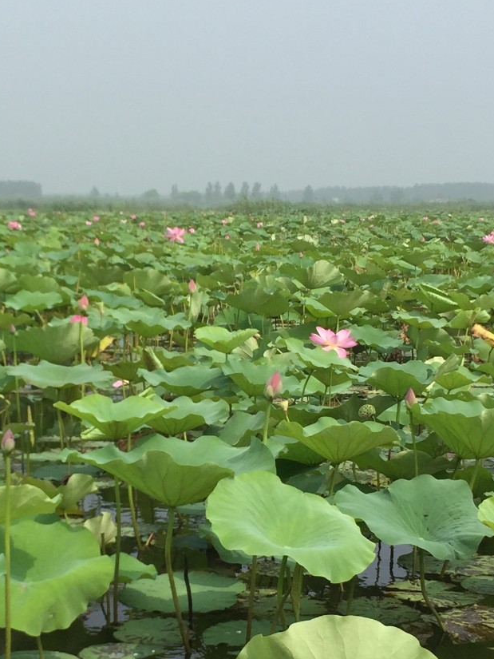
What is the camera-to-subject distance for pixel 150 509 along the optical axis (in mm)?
2971

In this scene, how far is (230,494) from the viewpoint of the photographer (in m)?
1.80

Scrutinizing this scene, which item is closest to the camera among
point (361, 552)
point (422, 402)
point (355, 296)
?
point (361, 552)

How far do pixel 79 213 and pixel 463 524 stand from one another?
2530cm

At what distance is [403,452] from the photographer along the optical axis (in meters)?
2.54

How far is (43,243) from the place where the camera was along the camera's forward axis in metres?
9.26

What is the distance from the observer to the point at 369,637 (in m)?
1.21

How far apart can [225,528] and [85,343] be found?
6.44 feet

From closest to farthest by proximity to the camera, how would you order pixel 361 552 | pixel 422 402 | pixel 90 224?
pixel 361 552
pixel 422 402
pixel 90 224

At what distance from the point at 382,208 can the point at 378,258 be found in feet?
98.5

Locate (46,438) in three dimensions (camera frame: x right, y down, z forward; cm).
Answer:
(-77, 42, 364)

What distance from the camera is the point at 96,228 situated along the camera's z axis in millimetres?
12860

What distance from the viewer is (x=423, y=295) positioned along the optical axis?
16.7 ft

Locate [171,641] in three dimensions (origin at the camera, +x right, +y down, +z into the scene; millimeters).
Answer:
(-166, 682, 2060)

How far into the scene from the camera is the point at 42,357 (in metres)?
3.37

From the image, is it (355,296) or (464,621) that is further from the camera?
(355,296)

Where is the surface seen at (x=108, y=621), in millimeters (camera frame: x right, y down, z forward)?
(-321, 676, 2169)

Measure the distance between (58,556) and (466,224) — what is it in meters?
16.3

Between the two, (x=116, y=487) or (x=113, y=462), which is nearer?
(x=113, y=462)

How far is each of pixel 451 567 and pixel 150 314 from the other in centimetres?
205

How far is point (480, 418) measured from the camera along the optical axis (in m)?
2.28

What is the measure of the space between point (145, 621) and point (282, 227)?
48.6ft

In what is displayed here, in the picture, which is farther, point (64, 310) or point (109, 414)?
point (64, 310)
